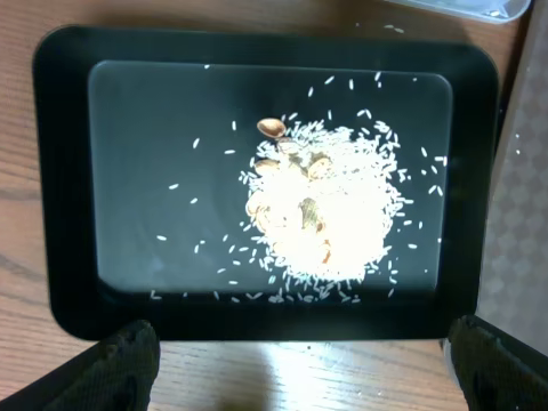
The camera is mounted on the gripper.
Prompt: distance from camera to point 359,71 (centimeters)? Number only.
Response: 24.8

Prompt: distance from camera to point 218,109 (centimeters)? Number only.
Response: 25.3

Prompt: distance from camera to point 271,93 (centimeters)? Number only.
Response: 25.1

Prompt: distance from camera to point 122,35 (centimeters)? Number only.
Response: 22.3

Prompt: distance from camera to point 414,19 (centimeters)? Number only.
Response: 24.5

